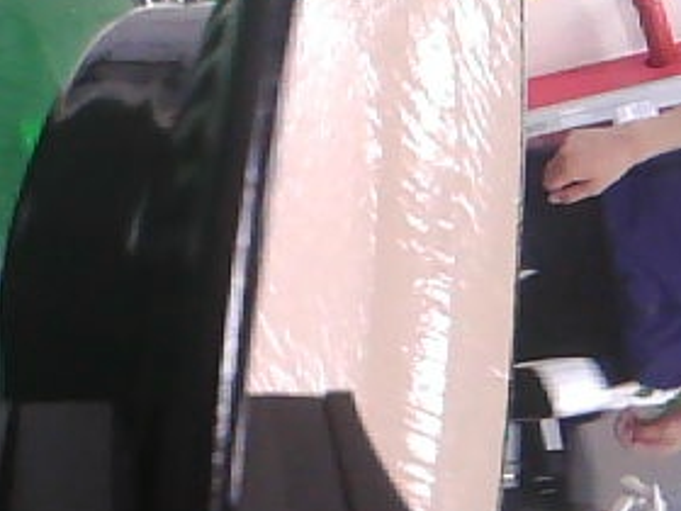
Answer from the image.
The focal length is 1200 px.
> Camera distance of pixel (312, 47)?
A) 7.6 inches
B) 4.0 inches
A
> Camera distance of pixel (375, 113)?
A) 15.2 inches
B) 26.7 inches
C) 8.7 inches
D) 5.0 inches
C
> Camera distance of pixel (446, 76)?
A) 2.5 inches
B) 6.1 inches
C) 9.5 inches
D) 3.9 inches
C
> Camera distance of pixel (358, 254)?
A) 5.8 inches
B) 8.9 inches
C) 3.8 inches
B
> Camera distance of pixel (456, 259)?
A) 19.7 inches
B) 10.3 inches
B
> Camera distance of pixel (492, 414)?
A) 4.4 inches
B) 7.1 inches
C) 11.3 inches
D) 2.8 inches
C
